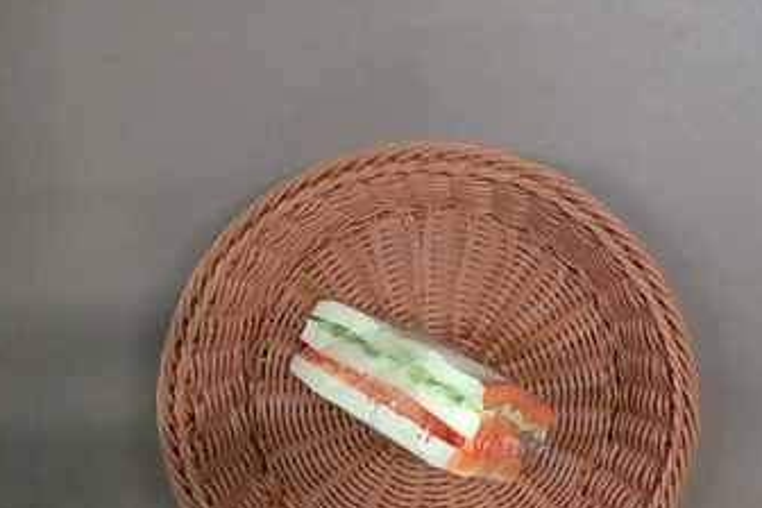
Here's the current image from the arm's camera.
what depth is the sandwich at
Tell me briefly.
It's 425 mm away.
Tell me how far into the scene the basket sits, measured from the camera. Tell me briefly.
Close to 521 mm.
Estimate, in the real 3D scene, the distance from the sandwich at pixel (422, 388) to the basket at pixel (280, 504). Tell me briefly.
~157 mm
I'm about to grab the sandwich. How wide is it? Tell me briefly.
About 51 mm across.
